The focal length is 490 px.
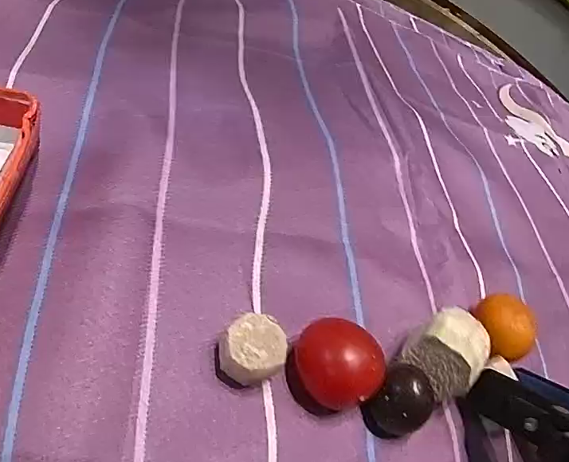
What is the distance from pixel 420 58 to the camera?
0.441 meters

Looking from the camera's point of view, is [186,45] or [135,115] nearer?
[135,115]

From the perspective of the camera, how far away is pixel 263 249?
208mm

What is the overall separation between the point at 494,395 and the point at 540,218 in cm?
20.0

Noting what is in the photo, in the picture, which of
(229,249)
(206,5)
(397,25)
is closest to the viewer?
(229,249)

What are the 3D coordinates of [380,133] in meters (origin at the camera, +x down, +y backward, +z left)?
(-0.062, -0.300, -0.062)

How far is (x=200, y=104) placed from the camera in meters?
0.258

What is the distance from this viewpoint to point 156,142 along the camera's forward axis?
22.4cm

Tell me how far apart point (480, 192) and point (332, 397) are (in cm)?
21.2

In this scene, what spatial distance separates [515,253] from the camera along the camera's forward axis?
0.957 ft

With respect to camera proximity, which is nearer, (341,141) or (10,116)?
(10,116)

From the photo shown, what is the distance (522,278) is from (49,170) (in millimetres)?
267

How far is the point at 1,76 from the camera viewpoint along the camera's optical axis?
0.710 feet

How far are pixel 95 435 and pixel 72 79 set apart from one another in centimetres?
18.6

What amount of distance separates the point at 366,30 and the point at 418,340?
32.7cm

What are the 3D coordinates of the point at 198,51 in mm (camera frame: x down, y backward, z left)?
(-118, -300, 48)

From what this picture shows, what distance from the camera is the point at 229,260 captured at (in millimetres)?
198

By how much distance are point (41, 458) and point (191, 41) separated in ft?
0.884

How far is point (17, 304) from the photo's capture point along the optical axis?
0.151 meters

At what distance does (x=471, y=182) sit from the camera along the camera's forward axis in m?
0.318

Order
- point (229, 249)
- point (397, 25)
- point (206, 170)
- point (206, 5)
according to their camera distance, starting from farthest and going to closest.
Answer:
point (397, 25) > point (206, 5) > point (206, 170) > point (229, 249)

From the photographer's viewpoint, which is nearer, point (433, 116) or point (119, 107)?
point (119, 107)

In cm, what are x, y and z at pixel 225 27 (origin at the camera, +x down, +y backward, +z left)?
(-14.9, -33.5, 3.3)
